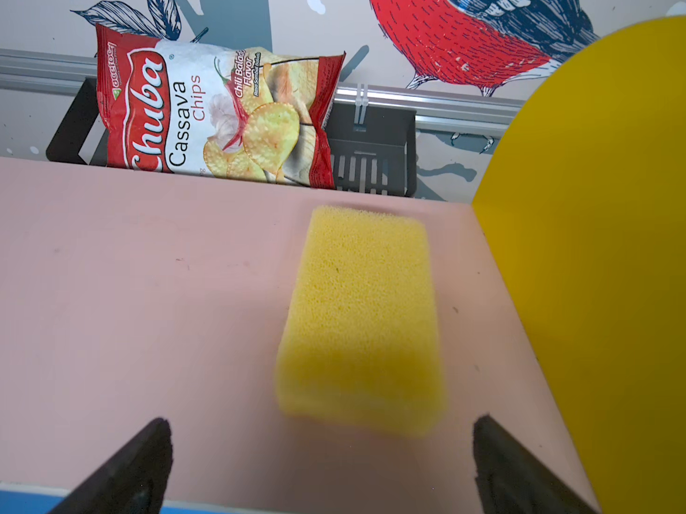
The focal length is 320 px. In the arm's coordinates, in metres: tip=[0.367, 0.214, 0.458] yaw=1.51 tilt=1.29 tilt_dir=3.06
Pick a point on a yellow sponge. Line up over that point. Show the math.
Yellow sponge: at (357, 366)
Where the gripper would land: (311, 476)
Error right in the picture: about 0.017 m
Error up in the picture: about 0.030 m
Picture right, in the arm's axes = (cos(yaw), sin(yaw)) = (cos(1.51), sin(1.51)) = (0.061, 0.998)
Picture up, in the arm's axes = (-sin(yaw), cos(yaw)) = (-0.998, 0.061)
Move = error right * picture right + error up * picture up = 0.017 * (0.061, 0.998) + 0.030 * (-0.998, 0.061) = (-0.029, 0.019) m
Goal = tip + move = (0.367, 0.214) + (-0.029, 0.019) = (0.338, 0.233) m
Distance to move = sqrt((-0.029)^2 + 0.019^2) = 0.035 m
Lined up before the move (within 0.02 m)? 0.035 >= 0.02, so no
